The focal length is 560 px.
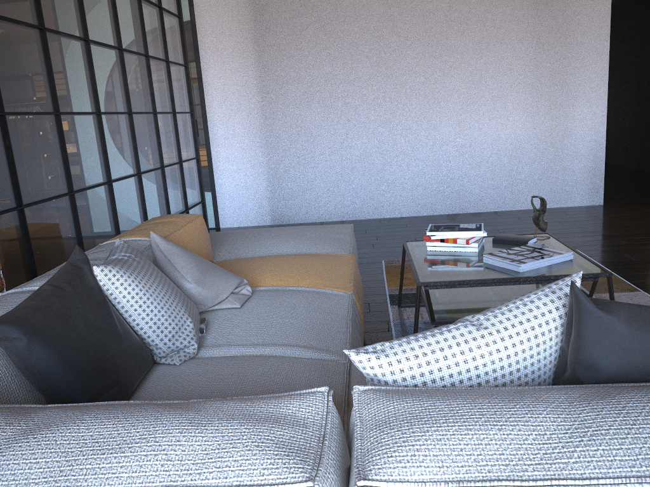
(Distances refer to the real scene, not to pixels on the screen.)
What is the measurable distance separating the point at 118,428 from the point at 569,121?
5.62m

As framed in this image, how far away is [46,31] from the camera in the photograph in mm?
2552

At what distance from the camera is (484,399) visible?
2.74 feet

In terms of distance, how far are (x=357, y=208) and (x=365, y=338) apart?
3195 mm

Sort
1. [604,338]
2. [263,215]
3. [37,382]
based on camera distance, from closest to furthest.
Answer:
[604,338] → [37,382] → [263,215]

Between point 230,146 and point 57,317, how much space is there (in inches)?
181

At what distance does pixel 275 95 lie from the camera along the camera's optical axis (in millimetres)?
5640

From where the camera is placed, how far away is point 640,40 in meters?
7.77

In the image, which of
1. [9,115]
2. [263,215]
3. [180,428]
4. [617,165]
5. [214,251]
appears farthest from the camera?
[617,165]

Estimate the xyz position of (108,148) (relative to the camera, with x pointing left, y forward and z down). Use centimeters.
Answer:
(121, 314, -55)

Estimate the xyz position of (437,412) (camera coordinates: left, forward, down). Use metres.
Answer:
(-0.16, 0.80, 0.24)

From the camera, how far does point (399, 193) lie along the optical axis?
5794 mm

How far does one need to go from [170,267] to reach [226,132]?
3.92 meters

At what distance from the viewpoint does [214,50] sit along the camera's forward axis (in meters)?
5.58

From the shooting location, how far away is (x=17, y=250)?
7.46ft

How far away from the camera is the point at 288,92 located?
5629mm

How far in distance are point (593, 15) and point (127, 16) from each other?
422cm

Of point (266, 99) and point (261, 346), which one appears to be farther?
point (266, 99)

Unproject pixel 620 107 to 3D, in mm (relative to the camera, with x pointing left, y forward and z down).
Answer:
(-4447, 8472, -2104)

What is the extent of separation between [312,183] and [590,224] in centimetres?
265

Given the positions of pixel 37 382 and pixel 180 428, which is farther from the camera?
pixel 37 382

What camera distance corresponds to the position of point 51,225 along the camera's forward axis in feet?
8.31

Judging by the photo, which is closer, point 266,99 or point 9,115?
point 9,115
